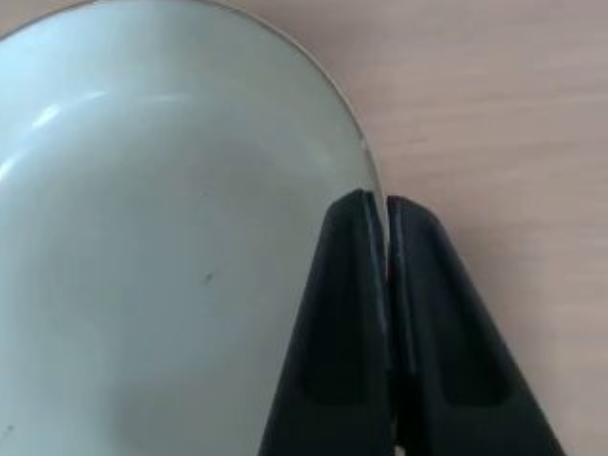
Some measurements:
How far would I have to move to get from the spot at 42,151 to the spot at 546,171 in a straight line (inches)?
6.0
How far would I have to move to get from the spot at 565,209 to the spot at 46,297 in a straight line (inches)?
6.1
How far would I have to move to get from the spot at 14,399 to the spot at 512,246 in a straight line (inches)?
5.9
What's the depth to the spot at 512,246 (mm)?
183
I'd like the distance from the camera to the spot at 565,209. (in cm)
18.3
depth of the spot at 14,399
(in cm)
17.8
